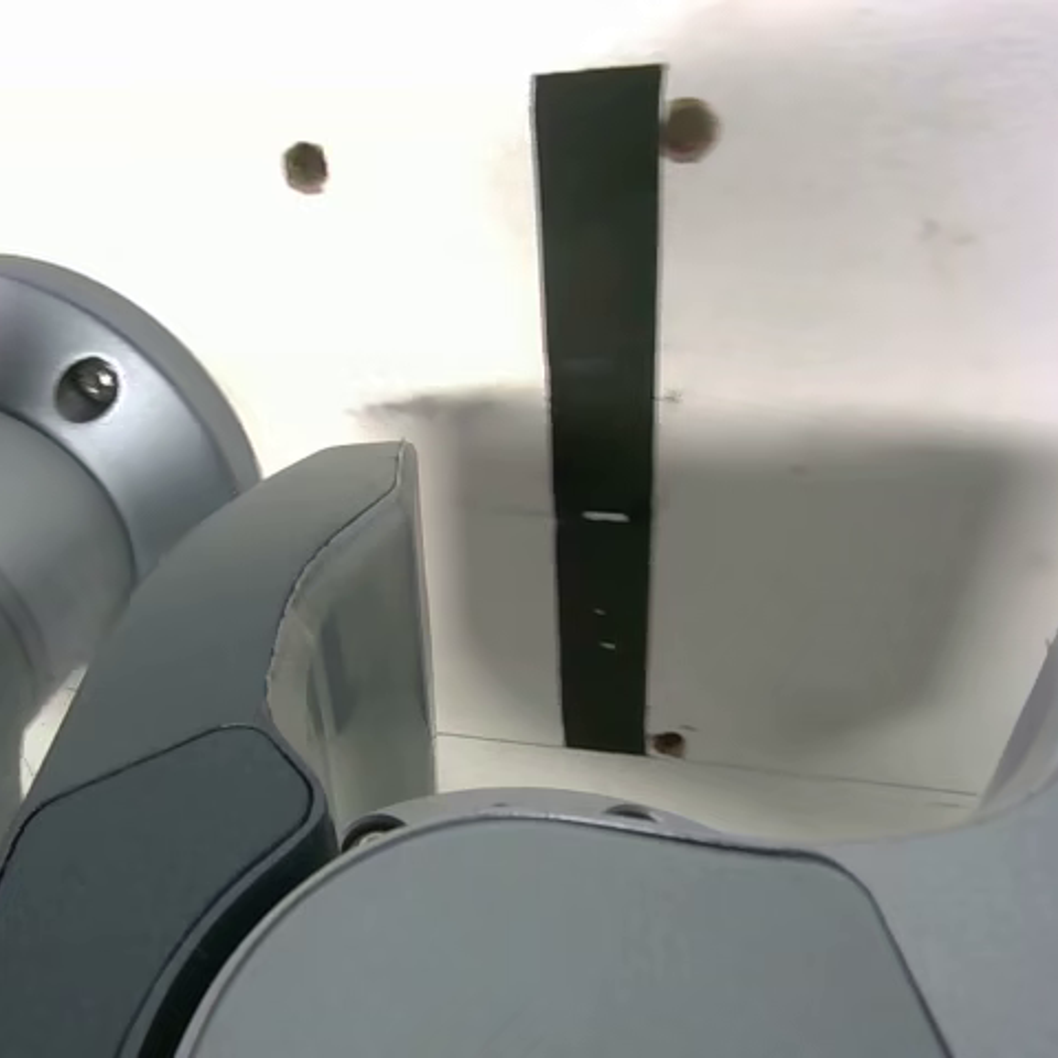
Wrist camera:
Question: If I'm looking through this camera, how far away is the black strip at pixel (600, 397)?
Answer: 16.1 cm from the camera.

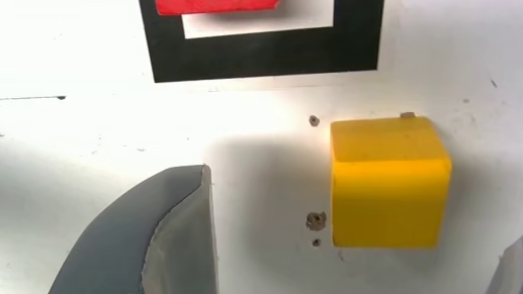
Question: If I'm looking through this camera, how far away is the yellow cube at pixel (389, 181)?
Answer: 14.3 cm from the camera.

